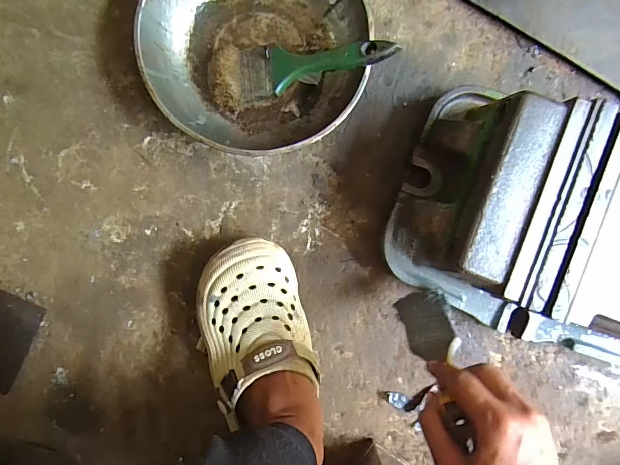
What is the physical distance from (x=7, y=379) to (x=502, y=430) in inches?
21.70

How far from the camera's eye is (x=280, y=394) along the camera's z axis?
1.313 feet

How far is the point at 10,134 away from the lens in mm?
474

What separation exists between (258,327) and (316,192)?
0.17m

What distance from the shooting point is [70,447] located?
1.638ft

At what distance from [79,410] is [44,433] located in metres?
0.06

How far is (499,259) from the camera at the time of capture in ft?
1.21

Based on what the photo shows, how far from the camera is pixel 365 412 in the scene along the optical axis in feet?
1.66

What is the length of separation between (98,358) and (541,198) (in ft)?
1.73

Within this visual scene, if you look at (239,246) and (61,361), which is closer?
(239,246)

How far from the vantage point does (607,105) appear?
1.205 ft

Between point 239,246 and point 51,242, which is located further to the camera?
point 51,242

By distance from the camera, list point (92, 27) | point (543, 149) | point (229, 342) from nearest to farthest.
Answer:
point (543, 149) → point (229, 342) → point (92, 27)

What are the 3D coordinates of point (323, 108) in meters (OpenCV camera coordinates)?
(0.016, -0.149, 0.478)

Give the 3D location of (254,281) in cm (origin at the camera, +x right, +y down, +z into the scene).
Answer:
(-6.0, 5.3, 42.9)

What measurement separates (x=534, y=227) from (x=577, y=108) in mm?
116

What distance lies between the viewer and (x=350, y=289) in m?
0.50

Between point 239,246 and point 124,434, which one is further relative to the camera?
point 124,434

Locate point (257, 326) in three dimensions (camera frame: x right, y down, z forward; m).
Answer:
(-0.057, 0.101, 0.430)

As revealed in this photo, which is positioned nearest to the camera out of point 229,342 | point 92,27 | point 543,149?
point 543,149

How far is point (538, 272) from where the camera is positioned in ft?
1.20

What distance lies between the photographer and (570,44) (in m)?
0.50

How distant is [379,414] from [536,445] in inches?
10.07
